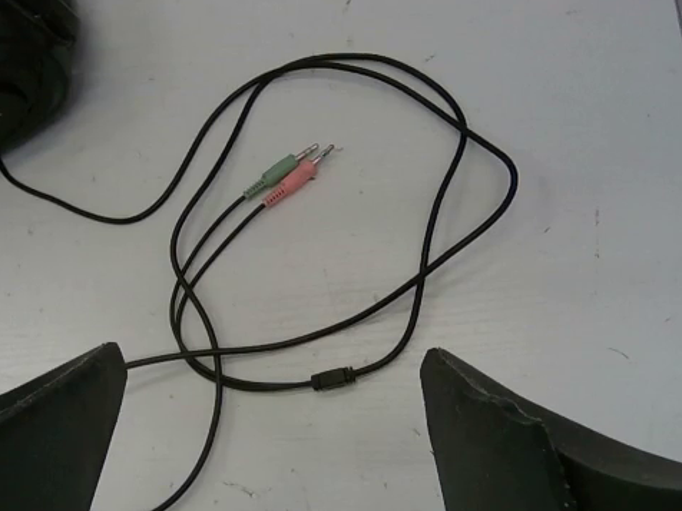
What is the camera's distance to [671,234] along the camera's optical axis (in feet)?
0.894

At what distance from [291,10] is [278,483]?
260 mm

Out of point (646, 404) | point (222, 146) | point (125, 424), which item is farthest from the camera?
point (222, 146)

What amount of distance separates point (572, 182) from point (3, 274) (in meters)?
0.309

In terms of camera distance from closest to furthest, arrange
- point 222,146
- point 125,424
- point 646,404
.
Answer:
point 646,404
point 125,424
point 222,146

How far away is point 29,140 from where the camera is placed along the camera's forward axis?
0.329 m

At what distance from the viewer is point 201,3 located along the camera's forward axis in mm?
341

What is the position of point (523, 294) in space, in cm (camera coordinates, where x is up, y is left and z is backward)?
(-1.9, -8.6, -27.2)

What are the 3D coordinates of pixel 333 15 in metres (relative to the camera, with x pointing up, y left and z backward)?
(0.136, 0.005, -0.328)

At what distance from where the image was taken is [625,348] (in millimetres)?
260

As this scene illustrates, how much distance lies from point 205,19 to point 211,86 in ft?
0.151

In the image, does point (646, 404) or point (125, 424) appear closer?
point (646, 404)

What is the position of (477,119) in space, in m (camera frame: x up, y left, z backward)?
(0.069, -0.070, -0.300)

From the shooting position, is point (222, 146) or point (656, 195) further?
point (222, 146)

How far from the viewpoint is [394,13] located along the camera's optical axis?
0.324m

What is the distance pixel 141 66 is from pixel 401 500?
0.281 meters

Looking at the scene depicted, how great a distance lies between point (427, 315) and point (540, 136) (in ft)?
0.352

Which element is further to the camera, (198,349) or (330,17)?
(330,17)

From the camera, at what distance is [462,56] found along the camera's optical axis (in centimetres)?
31.1

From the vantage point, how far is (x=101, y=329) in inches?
11.40

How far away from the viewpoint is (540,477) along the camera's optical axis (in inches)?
3.13

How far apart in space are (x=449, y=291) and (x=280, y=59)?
16.2cm

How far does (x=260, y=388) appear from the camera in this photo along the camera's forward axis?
27.0cm
